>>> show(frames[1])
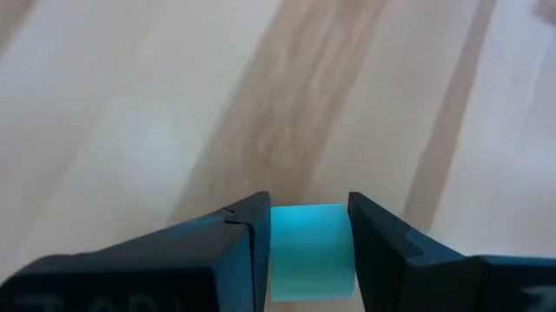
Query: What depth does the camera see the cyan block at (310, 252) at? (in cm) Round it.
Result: 9 cm
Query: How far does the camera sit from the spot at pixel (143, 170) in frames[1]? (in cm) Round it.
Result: 11 cm
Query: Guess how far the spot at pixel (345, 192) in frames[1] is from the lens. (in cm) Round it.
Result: 13 cm
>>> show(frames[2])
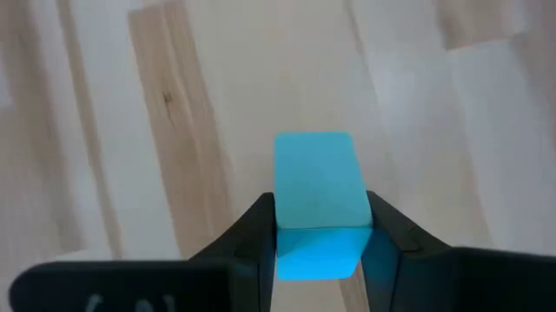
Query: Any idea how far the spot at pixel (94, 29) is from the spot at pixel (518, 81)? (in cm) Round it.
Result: 25 cm
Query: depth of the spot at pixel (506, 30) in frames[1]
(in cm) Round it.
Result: 15 cm
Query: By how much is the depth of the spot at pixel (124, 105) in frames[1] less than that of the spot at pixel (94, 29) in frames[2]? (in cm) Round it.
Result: 6 cm
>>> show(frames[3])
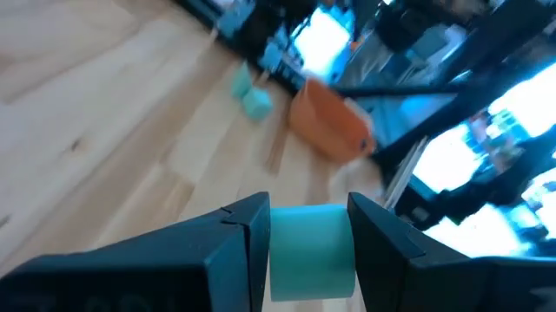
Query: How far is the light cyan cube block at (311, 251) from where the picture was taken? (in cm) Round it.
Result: 10 cm
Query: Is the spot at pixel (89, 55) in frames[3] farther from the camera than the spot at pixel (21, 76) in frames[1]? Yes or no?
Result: Yes
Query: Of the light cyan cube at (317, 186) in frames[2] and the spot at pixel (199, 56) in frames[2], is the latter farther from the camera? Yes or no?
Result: Yes
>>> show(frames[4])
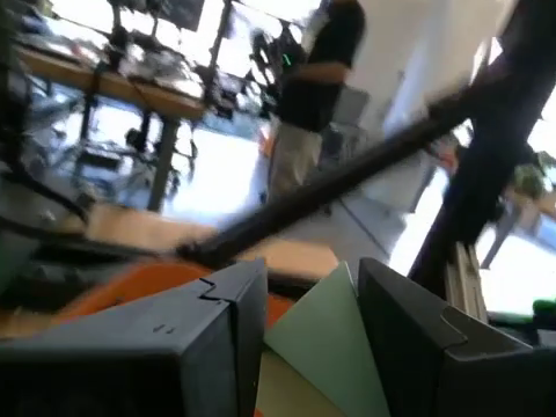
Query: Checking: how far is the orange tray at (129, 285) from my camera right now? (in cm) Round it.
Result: 21 cm
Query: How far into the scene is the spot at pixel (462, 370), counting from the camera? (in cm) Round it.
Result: 6 cm
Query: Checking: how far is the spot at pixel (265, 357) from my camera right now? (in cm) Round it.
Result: 9 cm
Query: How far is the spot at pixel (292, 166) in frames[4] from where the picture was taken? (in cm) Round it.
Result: 202 cm
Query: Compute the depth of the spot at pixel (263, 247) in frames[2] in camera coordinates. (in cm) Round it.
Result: 7 cm
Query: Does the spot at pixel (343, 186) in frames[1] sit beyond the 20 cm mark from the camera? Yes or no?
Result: No
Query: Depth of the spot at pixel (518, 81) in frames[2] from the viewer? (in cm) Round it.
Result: 15 cm
